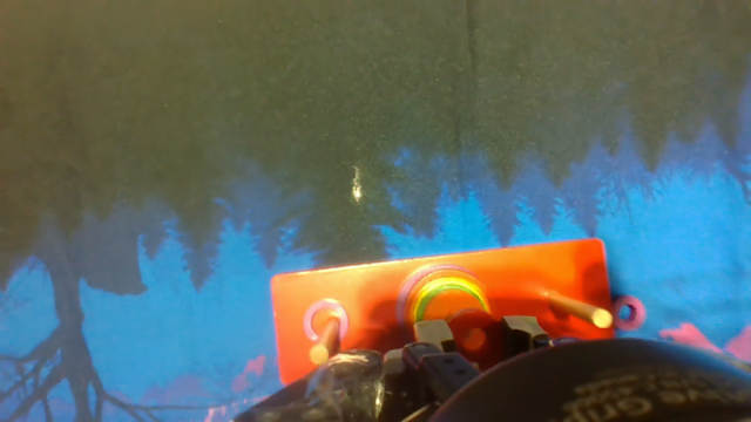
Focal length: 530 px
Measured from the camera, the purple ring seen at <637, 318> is 11.5 inches away.
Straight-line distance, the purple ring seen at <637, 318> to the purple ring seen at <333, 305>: 6.5 inches.
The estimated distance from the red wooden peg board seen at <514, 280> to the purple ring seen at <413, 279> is 2.2 inches.
